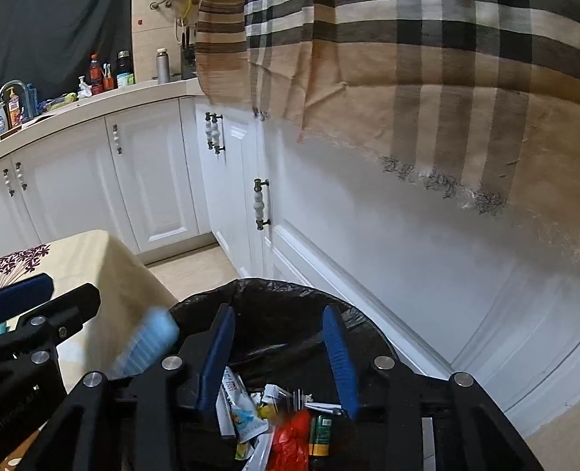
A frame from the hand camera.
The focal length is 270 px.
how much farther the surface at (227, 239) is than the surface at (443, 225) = 77.3 cm
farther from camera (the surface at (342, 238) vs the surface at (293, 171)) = The surface at (293, 171)
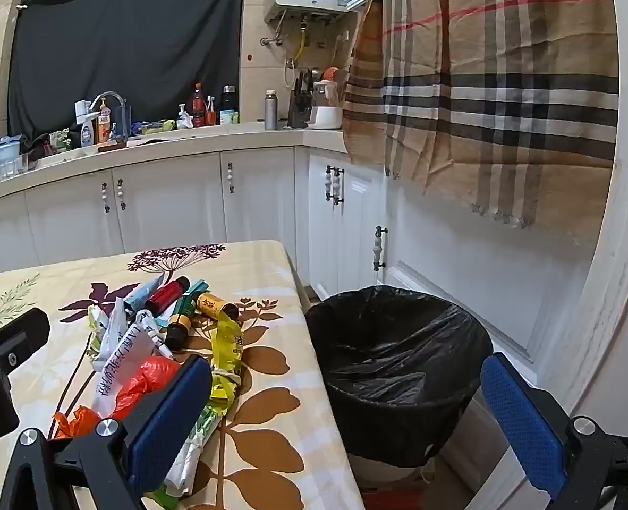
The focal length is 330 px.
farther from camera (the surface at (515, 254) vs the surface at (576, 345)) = The surface at (515, 254)
